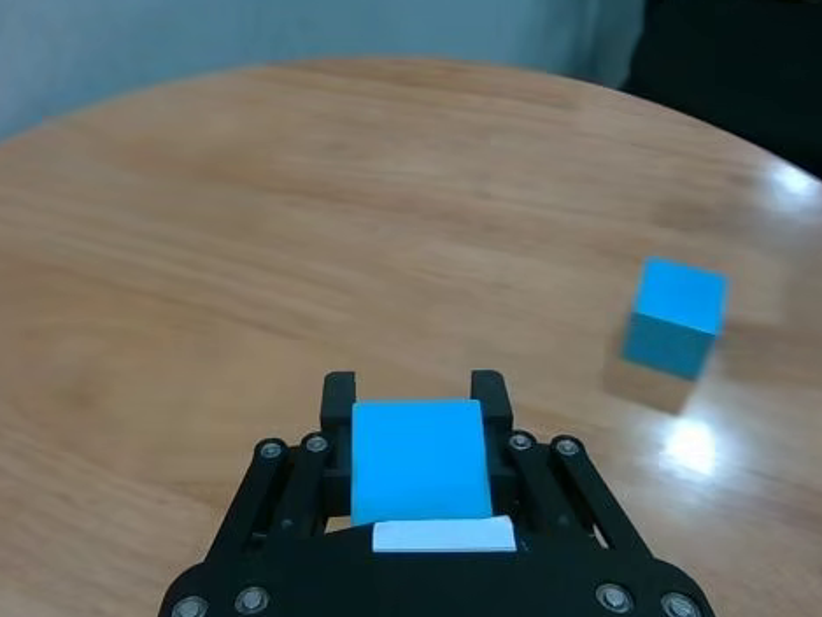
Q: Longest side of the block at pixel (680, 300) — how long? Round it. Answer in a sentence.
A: The longest visible dimension of the block at pixel (680, 300) is 4 cm.
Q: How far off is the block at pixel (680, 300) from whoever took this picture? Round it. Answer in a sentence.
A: The depth of the block at pixel (680, 300) is 25 cm.
